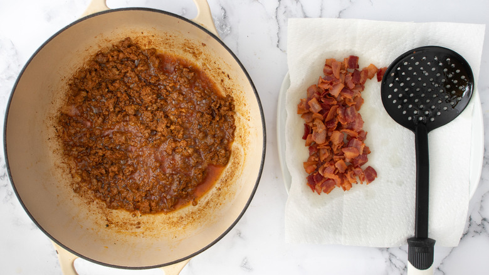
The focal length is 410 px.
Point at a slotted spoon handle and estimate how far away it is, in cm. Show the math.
Position in the image: (422, 196)
Endpoints: (421, 272), (422, 123)
Size in pixels = √((422 − 421)² + (272 − 123)²) = 149 px
True size ≈ 16.8 cm
Distance from the camera = focal length × true size / size in pixels = 410 × 16.8 / 149 = 46.2 cm
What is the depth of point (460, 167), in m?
0.469
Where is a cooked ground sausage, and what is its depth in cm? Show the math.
Position in the image: (143, 129)
Endpoints: (59, 115), (231, 142)
Size in pixels = √((231 − 59)² + (142 − 115)²) = 174 px
True size ≈ 21.1 cm
Distance from the camera = focal length × true size / size in pixels = 410 × 21.1 / 174 = 49.7 cm
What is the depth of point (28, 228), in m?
0.501
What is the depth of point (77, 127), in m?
0.492
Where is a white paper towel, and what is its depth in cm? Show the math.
Position in the image: (383, 139)
Endpoints: (373, 22), (383, 246)
Size in pixels = √((383 − 373)² + (246 − 22)²) = 224 px
True size ≈ 25.9 cm
Distance from the camera = focal length × true size / size in pixels = 410 × 25.9 / 224 = 47.4 cm
